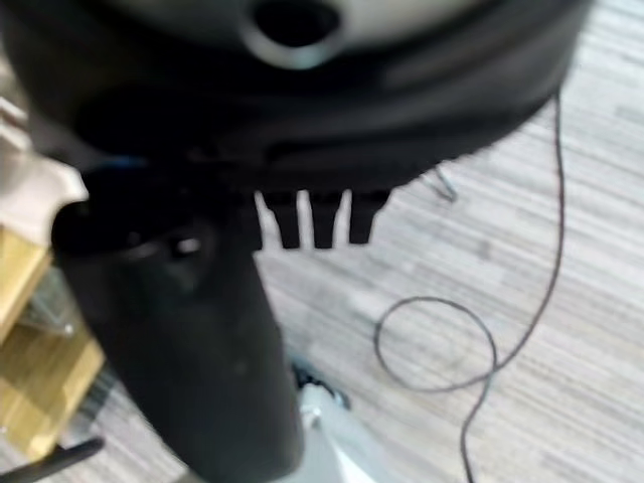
Can you tell how far the surface at x=96, y=298 is from the camera? Use m.
0.064
Can you tell how far the surface at x=59, y=152 is from the camera? Use m.
0.063
Can you tell how far the surface at x=194, y=384 is from the camera? Use m.
0.080
Can you tell how far the surface at x=210, y=452 is from the camera? Use m.
0.093
